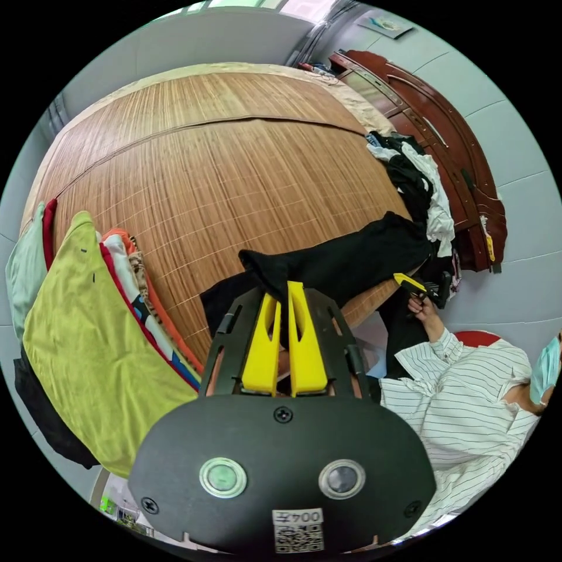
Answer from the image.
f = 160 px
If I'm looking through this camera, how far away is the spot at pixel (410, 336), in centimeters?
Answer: around 61.4 cm
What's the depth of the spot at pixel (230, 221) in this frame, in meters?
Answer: around 0.413 m
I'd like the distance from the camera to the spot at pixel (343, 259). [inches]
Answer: around 19.5 in
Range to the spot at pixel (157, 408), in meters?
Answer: around 0.186 m
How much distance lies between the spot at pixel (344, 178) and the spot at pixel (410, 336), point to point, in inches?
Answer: around 30.3 in
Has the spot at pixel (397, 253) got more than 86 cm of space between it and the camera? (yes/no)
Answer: no
